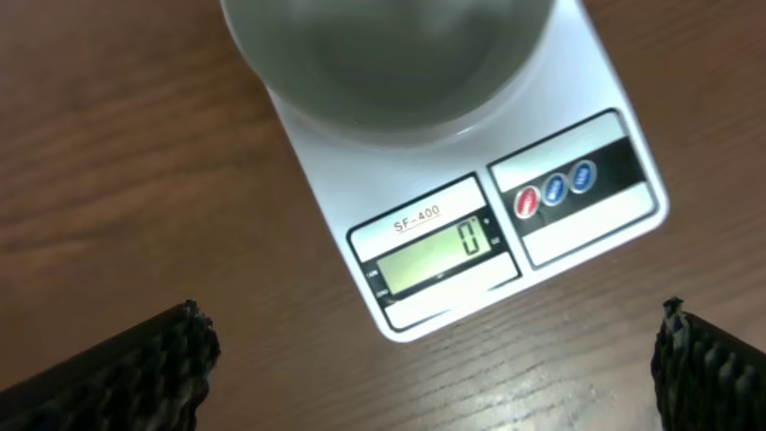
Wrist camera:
Q1. Along the line the hand is pointing, how far ahead of the fingertips does the white scale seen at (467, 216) lie?
A1. 0.117 m.

Q2. Is the white scale leftwards compared to the claw?
A2. No.

